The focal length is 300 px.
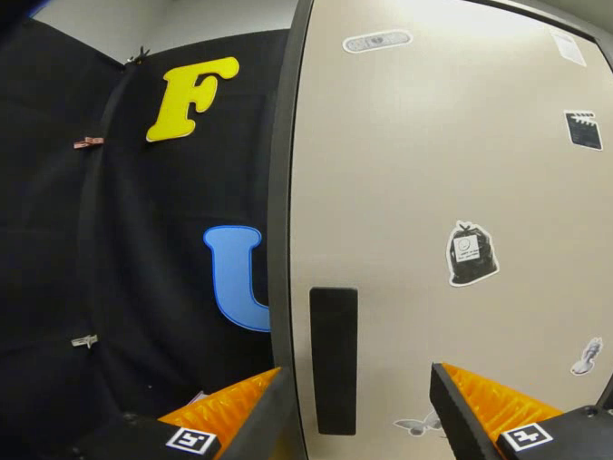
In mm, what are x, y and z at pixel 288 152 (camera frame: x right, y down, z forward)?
(-14, -64, 211)

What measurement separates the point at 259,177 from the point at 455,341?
2.167ft

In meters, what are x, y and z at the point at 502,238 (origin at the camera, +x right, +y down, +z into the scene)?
(0.141, 0.005, 0.182)

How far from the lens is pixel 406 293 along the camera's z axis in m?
0.194

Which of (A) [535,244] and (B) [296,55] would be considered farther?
(B) [296,55]

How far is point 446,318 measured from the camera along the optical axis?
0.616 ft

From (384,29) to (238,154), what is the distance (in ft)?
2.001

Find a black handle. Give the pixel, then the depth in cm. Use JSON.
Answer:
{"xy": [333, 359], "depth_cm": 19.7}

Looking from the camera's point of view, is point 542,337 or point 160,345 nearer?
point 542,337

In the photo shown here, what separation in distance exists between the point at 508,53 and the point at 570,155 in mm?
125

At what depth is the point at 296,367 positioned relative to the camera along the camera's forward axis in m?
0.203

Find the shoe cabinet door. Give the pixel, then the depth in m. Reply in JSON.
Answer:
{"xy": [464, 249], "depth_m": 0.187}

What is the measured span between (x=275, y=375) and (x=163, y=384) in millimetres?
813

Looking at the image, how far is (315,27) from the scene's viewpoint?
0.214m

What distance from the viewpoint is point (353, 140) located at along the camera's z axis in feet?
0.671

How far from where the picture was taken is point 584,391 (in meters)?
0.152

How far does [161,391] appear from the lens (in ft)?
2.256

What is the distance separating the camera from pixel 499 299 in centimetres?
18.0
